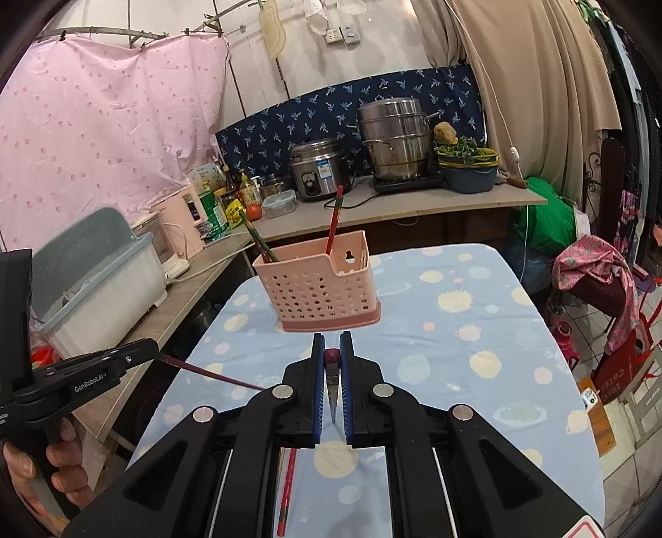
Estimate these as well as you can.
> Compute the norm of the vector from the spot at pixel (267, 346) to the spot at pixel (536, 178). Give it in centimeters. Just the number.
142
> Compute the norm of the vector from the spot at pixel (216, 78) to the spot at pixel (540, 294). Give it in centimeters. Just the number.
208
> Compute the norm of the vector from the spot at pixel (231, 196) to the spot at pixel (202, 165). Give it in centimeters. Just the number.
30
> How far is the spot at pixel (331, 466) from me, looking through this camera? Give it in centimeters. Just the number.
24
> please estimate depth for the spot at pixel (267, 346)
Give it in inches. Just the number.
18
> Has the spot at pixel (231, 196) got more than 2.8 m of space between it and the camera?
No
